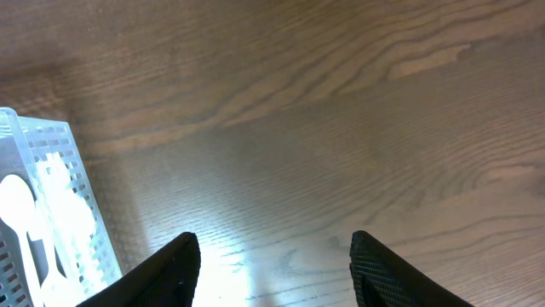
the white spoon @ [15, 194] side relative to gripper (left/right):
Left
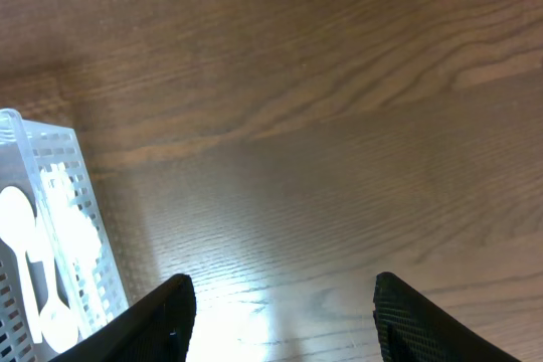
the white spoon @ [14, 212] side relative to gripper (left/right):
Left
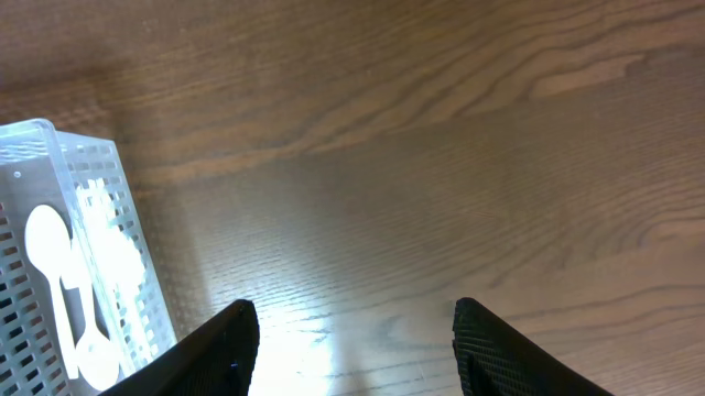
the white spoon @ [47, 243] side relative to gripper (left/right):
Left
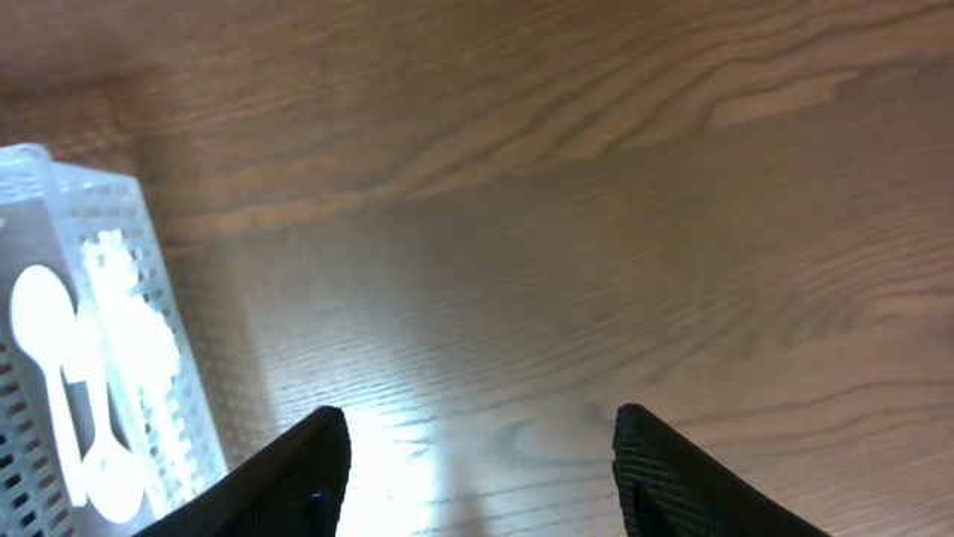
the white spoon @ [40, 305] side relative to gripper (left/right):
Left
